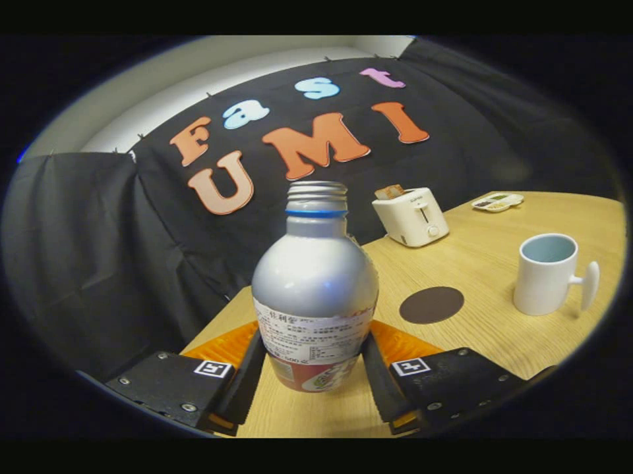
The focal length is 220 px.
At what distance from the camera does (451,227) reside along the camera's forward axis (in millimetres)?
490

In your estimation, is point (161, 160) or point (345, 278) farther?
point (161, 160)

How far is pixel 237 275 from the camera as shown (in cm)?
100.9

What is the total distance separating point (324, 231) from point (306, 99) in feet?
3.010

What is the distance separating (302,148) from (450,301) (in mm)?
783

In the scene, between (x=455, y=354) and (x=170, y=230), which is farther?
(x=170, y=230)

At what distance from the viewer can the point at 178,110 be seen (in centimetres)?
77.8

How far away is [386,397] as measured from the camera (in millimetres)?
58

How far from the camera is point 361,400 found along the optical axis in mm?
145

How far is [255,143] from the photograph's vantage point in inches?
31.59

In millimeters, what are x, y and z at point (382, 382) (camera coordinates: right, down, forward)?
(29, 69, 67)

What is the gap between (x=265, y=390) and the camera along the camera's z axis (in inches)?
7.85

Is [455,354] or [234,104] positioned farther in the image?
[234,104]

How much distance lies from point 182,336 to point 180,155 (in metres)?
0.972

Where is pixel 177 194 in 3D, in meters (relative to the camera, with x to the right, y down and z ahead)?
(-0.676, -0.249, 0.885)

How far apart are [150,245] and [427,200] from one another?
3.533ft

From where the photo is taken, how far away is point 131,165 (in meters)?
0.777
